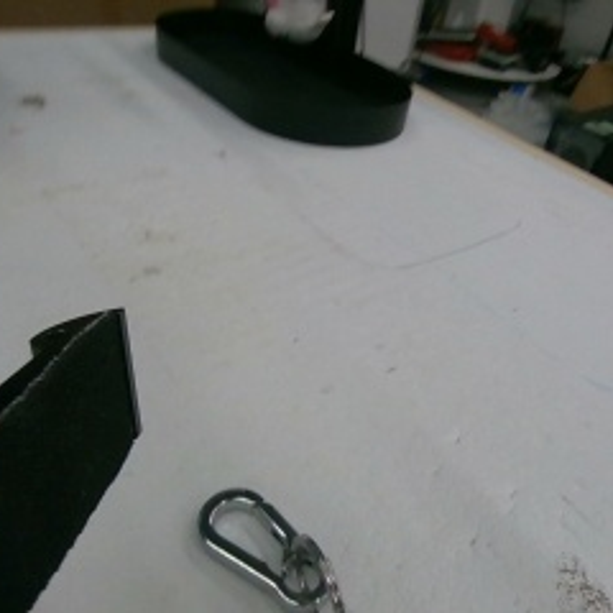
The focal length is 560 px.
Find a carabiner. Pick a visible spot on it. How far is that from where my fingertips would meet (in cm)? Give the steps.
Where the fingertips would meet: at (383, 337), depth ≈ 11.2 cm
Carabiner: at (305, 586), depth ≈ 15.7 cm
Ahead = object depth - fingertip depth = 15.7 - 11.2 = 4.5 cm
Right of the fingertips ≈ -1.9 cm
Down from the fingertips ≈ 7.3 cm
Distance = √(ahead² + right² + down²) = √(4.5² + (-1.9)² + 7.3²) = 8.8 cm
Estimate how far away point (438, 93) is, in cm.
272.8
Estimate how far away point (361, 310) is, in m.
0.272
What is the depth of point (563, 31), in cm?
300.7
